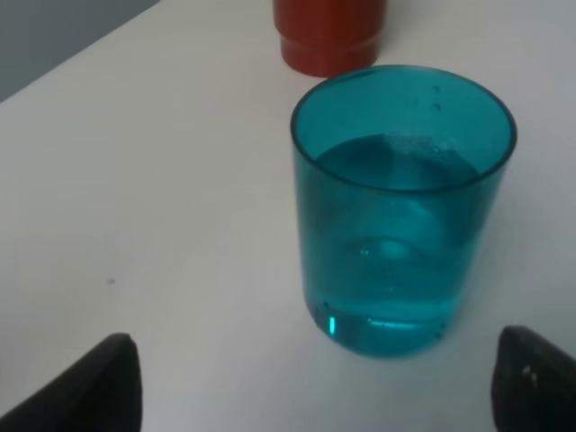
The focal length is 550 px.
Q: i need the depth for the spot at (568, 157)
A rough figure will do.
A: The spot at (568, 157) sits about 33 centimeters away.
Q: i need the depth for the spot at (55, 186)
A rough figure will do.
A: The spot at (55, 186) sits about 33 centimeters away.
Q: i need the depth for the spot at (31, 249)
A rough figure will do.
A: The spot at (31, 249) sits about 29 centimeters away.
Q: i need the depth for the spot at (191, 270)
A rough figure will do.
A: The spot at (191, 270) sits about 28 centimeters away.
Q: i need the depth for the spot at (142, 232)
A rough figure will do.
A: The spot at (142, 232) sits about 30 centimeters away.
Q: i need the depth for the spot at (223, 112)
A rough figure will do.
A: The spot at (223, 112) sits about 38 centimeters away.
